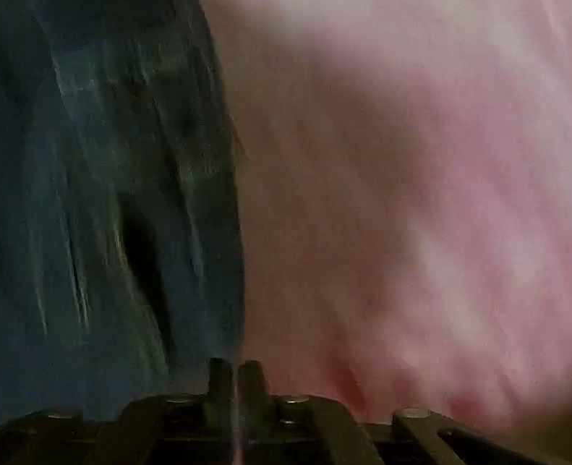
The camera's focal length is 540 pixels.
The surface at (470, 382) has a depth from the camera of 23.5 cm.
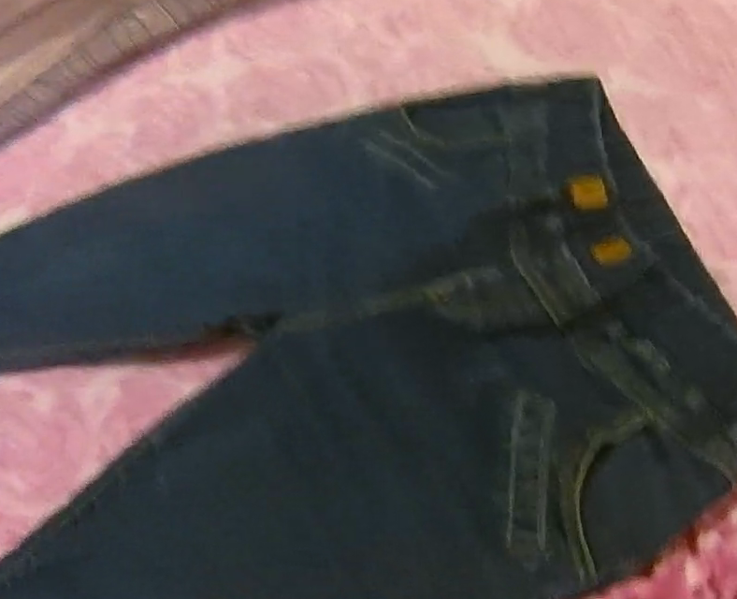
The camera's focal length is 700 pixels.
The surface at (230, 9) has a depth from the camera of 80.1 cm.
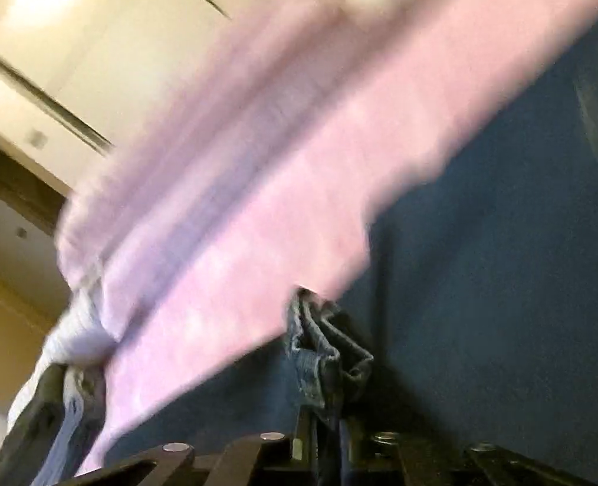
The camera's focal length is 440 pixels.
The surface at (141, 278) has a depth from the camera of 80.4 cm.
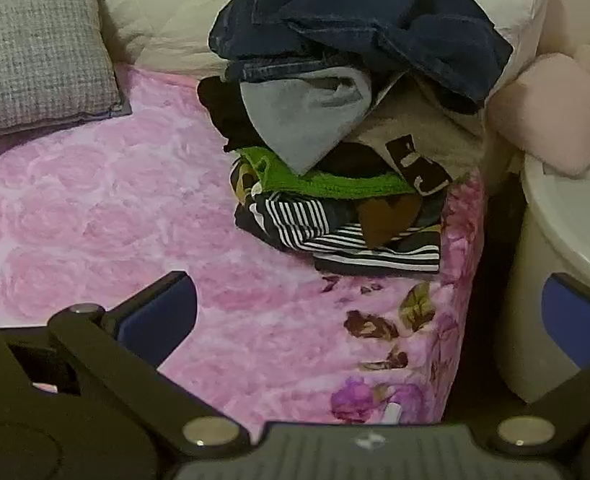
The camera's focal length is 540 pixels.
The surface at (466, 221) has a depth from the camera of 69.8 cm.
